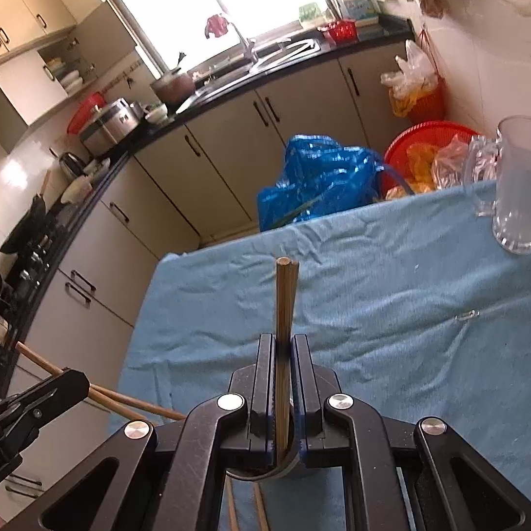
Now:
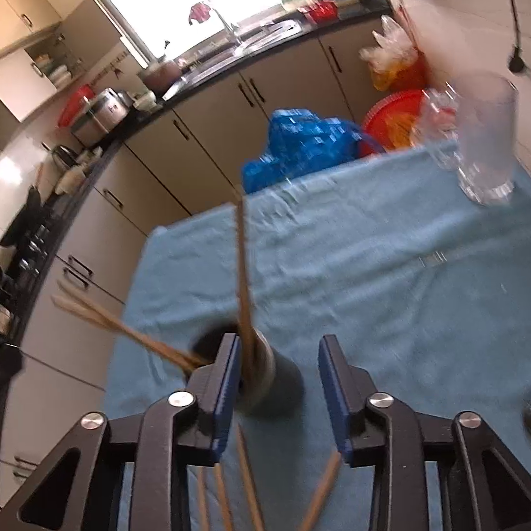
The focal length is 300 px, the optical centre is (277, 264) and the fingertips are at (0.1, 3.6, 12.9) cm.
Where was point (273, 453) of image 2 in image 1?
[294, 511]
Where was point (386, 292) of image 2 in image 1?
[418, 348]
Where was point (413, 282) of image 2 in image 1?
[445, 338]
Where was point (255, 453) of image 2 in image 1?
[274, 512]
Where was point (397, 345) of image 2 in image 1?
[427, 405]
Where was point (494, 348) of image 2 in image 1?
[522, 408]
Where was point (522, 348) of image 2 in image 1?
out of view
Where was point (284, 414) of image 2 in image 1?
[308, 475]
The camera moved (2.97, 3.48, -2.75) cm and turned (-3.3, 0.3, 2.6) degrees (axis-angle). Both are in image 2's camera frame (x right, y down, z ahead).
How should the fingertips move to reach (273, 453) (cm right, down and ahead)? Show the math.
Match in image 1: (294, 511)
Lens distortion: too large to triangulate
Depth ≈ 26.8 cm
Right of the camera ≈ -0.5 cm
Down from the camera ≈ 19.7 cm
From the fingertips = (right, down, depth) − fingertips = (-0.5, 19.7, 26.8) − (0.1, 3.6, 12.9) = (-0.6, 16.1, 13.9) cm
Would the fingertips close on that exact spot? no
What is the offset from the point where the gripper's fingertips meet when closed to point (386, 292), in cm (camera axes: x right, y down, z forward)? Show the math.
Match in image 1: (418, 348)
Lens distortion: too large to triangulate
Depth ≈ 31.7 cm
Right of the camera ≈ 12.1 cm
Down from the camera ≈ 3.1 cm
From the fingertips = (right, down, depth) − fingertips = (12.1, 3.1, 31.7) − (0.1, 3.6, 12.9) = (12.0, -0.5, 18.8) cm
Would the fingertips close on that exact spot? no
